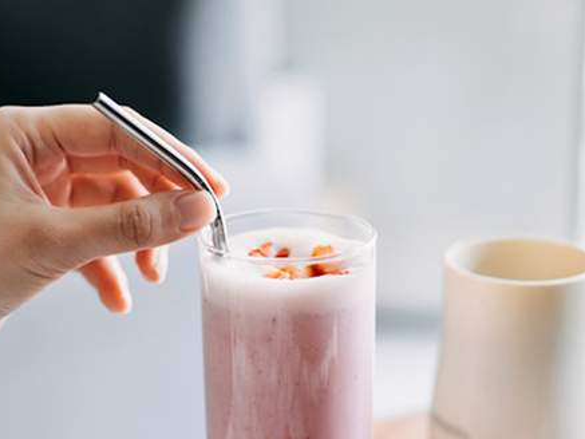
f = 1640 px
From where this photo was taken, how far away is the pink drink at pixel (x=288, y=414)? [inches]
25.2 in

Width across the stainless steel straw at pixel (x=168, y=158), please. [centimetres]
0.6 cm

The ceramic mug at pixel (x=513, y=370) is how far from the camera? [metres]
0.700 m

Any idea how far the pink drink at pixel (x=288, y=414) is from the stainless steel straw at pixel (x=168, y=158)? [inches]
4.3 in

